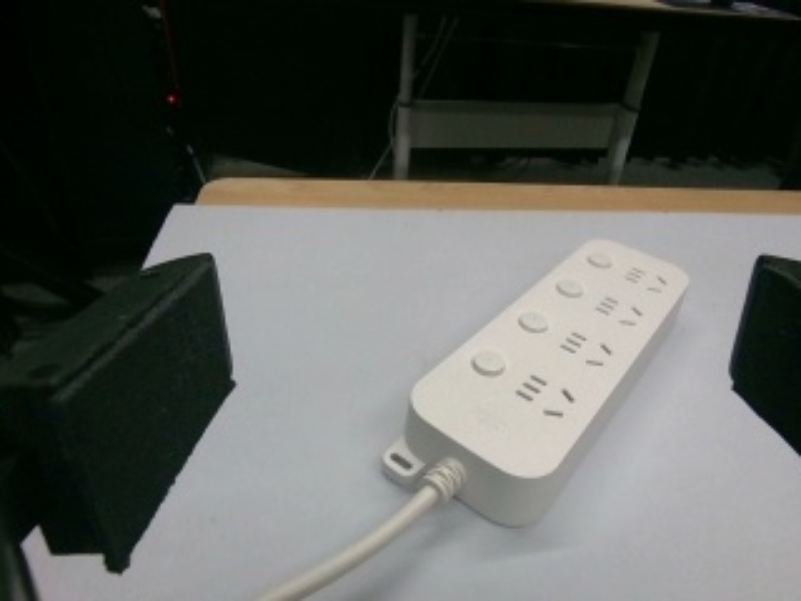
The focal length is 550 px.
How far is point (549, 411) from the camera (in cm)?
22.8
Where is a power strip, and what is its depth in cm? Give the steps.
Pixel: (549, 374)
Opposite edges: (477, 334), (603, 420)
Apparent span = √((603 - 477)² + (420 - 334)²) = 153 px
Real span ≈ 7.1 cm
Distance = focal length · real span / apparent span = 550 · 7.1 / 153 = 25.5 cm
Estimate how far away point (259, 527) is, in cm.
20.7
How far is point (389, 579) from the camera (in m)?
0.195
